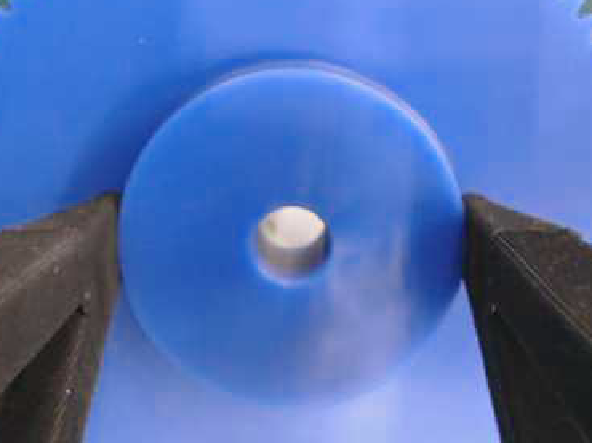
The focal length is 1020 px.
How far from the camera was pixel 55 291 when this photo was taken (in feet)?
0.406

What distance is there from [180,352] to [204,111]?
0.038 m

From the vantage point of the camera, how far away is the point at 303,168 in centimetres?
15.5

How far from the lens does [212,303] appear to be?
15.9 centimetres

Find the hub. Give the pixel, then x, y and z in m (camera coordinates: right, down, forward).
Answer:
(304, 285), at (0.001, 0.010, 0.159)

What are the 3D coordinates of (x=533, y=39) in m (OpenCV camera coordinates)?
(0.038, -0.029, 0.160)

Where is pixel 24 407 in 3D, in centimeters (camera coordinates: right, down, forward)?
(-3.4, 2.4, 13.1)

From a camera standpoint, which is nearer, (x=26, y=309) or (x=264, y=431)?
(x=26, y=309)

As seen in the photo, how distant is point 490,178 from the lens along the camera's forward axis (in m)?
0.164

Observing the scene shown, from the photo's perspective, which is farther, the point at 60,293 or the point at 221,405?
the point at 221,405

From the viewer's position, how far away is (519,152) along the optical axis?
0.536 feet

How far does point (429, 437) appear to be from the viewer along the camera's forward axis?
0.552 feet

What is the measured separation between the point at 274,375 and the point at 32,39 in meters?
0.066

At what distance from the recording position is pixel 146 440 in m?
0.169

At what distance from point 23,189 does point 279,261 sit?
0.043 meters

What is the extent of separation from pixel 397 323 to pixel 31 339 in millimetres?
64

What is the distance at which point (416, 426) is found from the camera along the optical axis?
0.551ft
